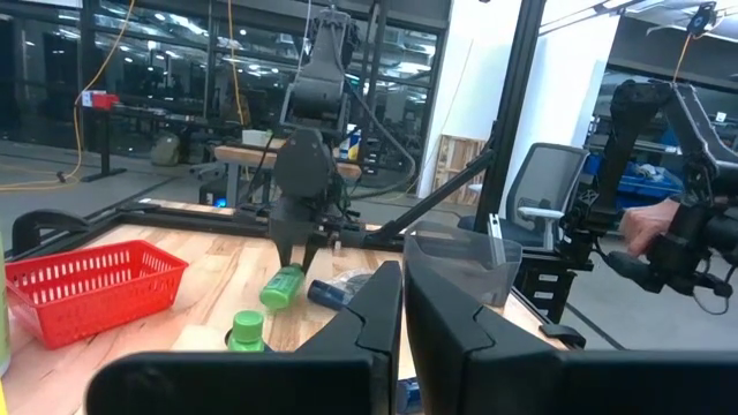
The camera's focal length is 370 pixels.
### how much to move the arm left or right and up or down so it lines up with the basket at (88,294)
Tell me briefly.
11.3 inches to the left and 5.7 inches down, roughly.

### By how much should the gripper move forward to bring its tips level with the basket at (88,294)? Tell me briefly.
Looks like 8.4 inches.

